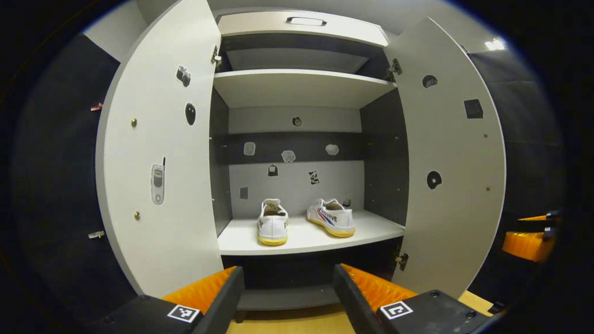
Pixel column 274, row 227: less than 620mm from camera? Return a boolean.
true
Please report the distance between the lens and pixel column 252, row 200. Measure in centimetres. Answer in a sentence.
Pixel column 252, row 200 has a depth from the camera of 59.6cm.
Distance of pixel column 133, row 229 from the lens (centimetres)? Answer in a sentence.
In camera coordinates, pixel column 133, row 229 has a depth of 10.4cm.
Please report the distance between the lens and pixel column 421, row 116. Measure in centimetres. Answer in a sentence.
Pixel column 421, row 116 appears at a camera distance of 33.9cm.
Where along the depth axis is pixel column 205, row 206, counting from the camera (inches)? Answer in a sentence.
The z-distance from the camera to pixel column 205, row 206 is 11.6in.
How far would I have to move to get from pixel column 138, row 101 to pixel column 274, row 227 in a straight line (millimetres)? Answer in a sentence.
The straight-line distance between pixel column 138, row 101 and pixel column 274, row 227 is 347mm.
